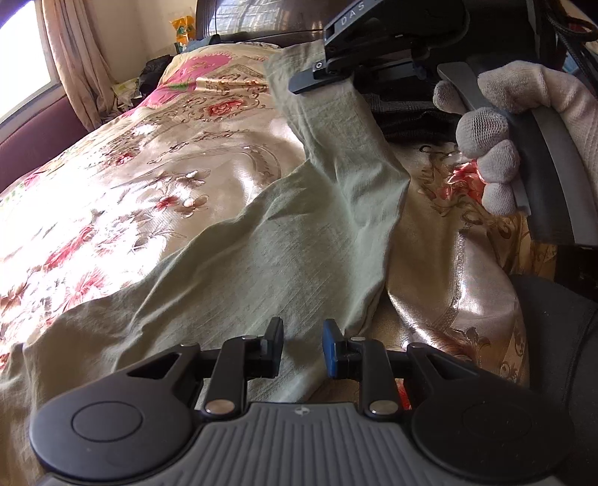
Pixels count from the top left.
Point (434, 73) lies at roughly 0.134 meters from the camera.
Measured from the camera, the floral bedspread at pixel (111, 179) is 0.422 meters away.
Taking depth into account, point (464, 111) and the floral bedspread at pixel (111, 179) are 0.545 meters apart.
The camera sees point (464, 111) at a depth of 0.126 meters.
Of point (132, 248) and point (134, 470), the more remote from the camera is point (132, 248).
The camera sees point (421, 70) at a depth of 0.138 meters.
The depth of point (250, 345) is 0.102 meters.
